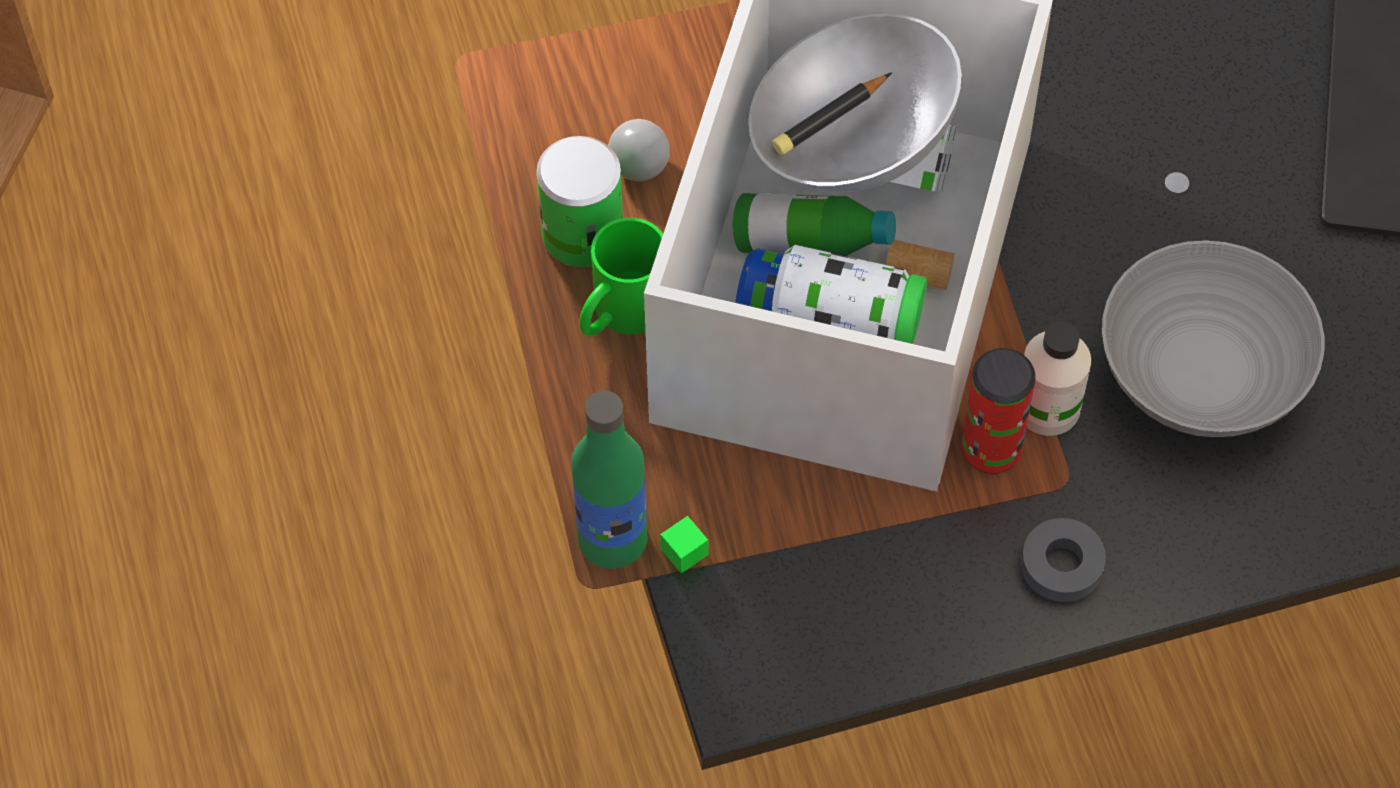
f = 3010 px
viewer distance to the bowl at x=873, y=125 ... 264 centimeters
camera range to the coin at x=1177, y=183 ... 277 centimeters
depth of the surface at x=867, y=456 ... 259 centimeters
